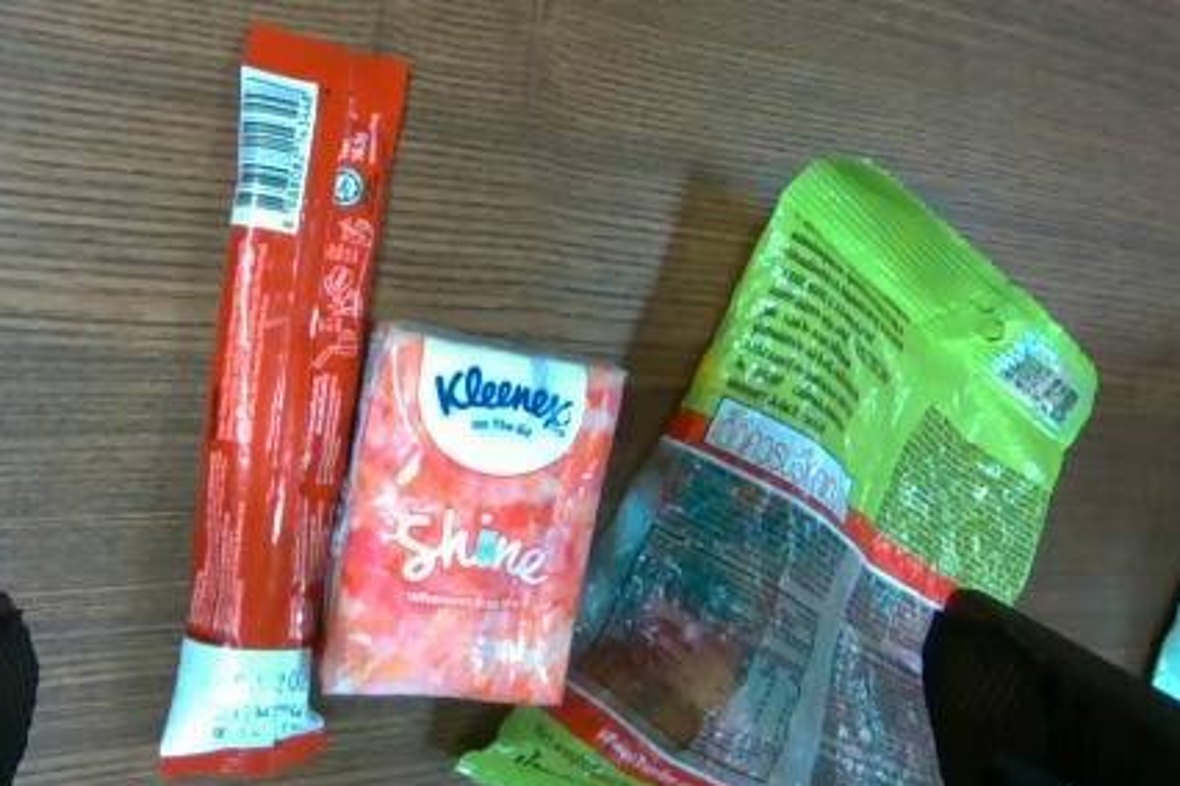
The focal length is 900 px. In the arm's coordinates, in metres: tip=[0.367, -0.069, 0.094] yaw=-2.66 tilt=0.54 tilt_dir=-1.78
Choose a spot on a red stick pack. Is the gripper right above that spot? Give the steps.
Red stick pack: at (325, 95)
Going straight down, the gripper lands at: (314, 464)
Error right in the image: about 0.003 m
Error up in the image: about 0.076 m
Image right, in the arm's axes = (cos(yaw), sin(yaw)) = (cos(-2.66), sin(-2.66)) = (-0.886, -0.463)
Image up, in the arm's axes = (-sin(yaw), cos(yaw)) = (0.463, -0.886)
Move = error right * image right + error up * image up = 0.003 * (-0.886, -0.463) + 0.076 * (0.463, -0.886) = (0.033, -0.069) m
Goal = tip + move = (0.367, -0.069) + (0.033, -0.069) = (0.400, -0.138) m
Length of the move = sqrt(0.033^2 + (-0.069)^2) = 0.076 m
Lined up (within 0.02 m)? 0.076 >= 0.02, so no
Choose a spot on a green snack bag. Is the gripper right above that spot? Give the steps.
Green snack bag: at (843, 488)
Going straight down, the gripper lands at: (314, 464)
Error right in the image: about 0.129 m
Error up in the image: about -0.012 m
Image right, in the arm's axes = (cos(yaw), sin(yaw)) = (cos(-2.66), sin(-2.66)) = (-0.886, -0.463)
Image up, in the arm's axes = (-sin(yaw), cos(yaw)) = (0.463, -0.886)
Move = error right * image right + error up * image up = 0.129 * (-0.886, -0.463) + (-0.012) * (0.463, -0.886) = (-0.120, -0.049) m
Goal = tip + move = (0.367, -0.069) + (-0.120, -0.049) = (0.247, -0.118) m
Length of the move = sqrt((-0.120)^2 + (-0.049)^2) = 0.130 m
Lined up (within 0.02 m)? 0.130 >= 0.02, so no
